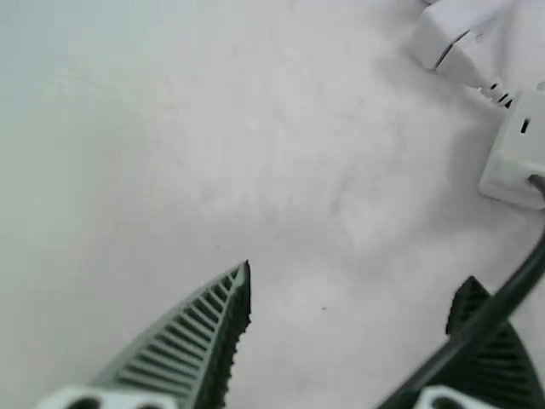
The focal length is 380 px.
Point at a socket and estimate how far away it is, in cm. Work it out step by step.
Location: (515, 157)
Endpoints: (511, 101), (511, 203)
Span in pixels = 203 - 101 = 102 px
True span ~ 4.6 cm
Depth = focal length * true span / span in pixels = 380 * 4.6 / 102 = 17.1 cm
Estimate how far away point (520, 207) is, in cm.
18.2
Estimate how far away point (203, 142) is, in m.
0.211
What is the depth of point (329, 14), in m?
0.224
